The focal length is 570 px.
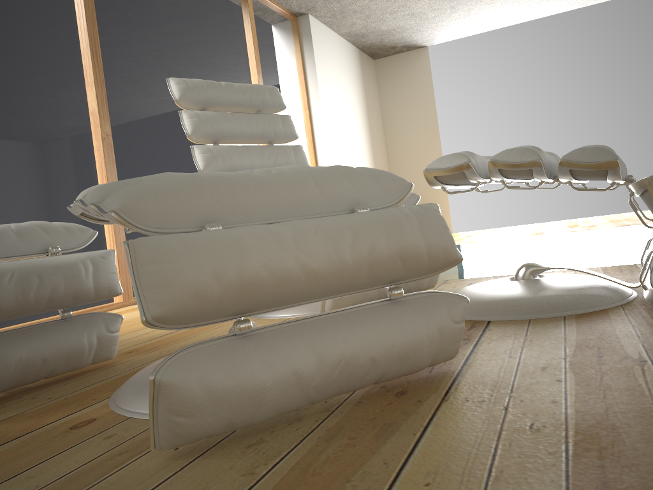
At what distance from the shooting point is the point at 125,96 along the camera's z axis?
10.9 feet

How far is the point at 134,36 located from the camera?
11.4ft

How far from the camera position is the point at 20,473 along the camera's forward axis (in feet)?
2.56

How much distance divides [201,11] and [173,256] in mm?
3878

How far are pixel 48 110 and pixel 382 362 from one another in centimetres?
255

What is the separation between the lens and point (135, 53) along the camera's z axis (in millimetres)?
3454

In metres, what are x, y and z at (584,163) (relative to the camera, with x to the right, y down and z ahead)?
(0.58, -0.14, 1.26)

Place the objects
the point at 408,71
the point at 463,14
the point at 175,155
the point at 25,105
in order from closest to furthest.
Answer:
the point at 25,105
the point at 175,155
the point at 463,14
the point at 408,71

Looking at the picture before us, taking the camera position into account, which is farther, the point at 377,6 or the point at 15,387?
the point at 377,6

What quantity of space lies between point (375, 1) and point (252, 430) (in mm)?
5452

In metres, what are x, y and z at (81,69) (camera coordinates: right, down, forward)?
(-1.32, -0.85, 3.04)

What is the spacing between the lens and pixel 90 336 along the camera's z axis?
1.38 meters

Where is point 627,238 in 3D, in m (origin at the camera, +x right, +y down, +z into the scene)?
(1.68, 0.06, 3.16)

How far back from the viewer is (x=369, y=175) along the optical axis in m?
1.06

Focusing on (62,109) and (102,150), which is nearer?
(62,109)

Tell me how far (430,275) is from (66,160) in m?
2.44

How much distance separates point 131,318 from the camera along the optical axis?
98.9 inches

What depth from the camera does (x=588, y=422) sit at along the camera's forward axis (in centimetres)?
70

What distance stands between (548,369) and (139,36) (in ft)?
10.9

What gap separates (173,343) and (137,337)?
29cm

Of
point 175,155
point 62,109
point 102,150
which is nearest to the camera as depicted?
point 62,109

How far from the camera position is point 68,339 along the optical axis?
52.7 inches
